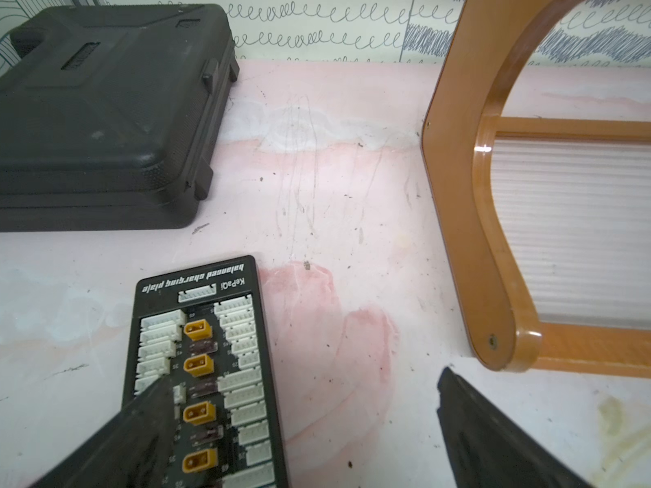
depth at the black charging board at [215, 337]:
13.9 centimeters
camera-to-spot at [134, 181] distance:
14.9 centimeters
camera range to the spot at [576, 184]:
22.3 centimeters
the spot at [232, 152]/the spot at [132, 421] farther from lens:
the spot at [232, 152]
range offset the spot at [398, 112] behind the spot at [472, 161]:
12.0 centimeters
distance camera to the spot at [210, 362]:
12.9 centimeters
